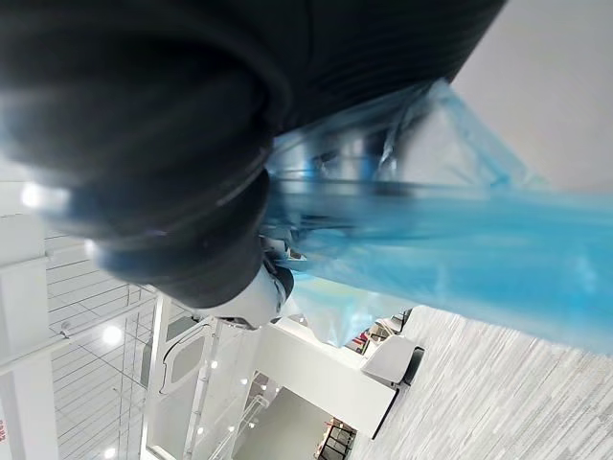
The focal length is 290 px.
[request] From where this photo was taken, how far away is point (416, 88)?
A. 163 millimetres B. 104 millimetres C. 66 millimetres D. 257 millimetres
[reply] C. 66 millimetres
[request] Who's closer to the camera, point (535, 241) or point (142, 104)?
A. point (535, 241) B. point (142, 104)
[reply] B. point (142, 104)
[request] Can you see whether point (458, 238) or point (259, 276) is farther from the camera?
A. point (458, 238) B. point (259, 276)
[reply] A. point (458, 238)
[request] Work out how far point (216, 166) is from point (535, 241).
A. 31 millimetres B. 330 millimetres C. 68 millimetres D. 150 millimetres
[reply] D. 150 millimetres
